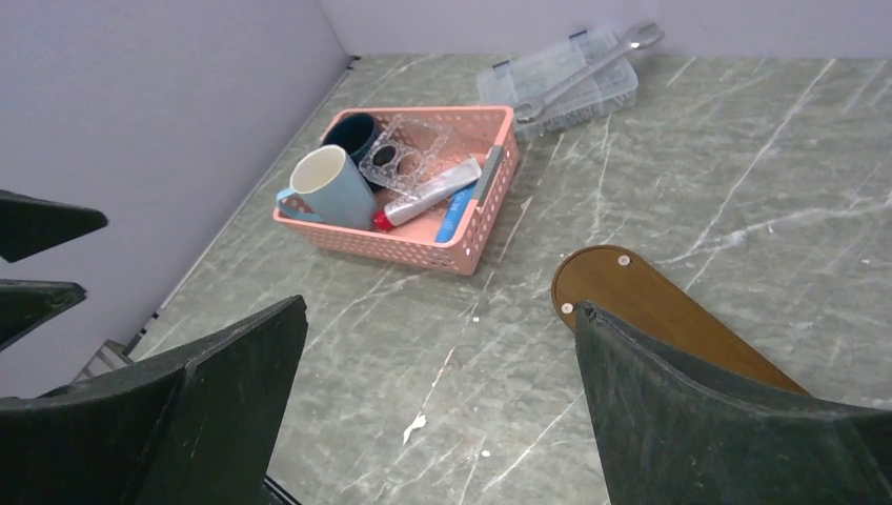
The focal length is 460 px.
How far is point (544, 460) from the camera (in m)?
0.416
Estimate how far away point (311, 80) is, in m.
0.935
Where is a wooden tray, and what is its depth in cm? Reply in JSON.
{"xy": [595, 278], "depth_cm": 46.4}
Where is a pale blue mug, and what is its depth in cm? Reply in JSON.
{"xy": [326, 183], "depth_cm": 56.0}
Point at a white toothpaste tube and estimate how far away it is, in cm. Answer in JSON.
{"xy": [463, 174], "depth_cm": 60.3}
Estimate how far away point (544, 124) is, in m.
0.617
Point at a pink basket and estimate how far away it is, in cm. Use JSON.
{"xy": [407, 246], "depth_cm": 53.1}
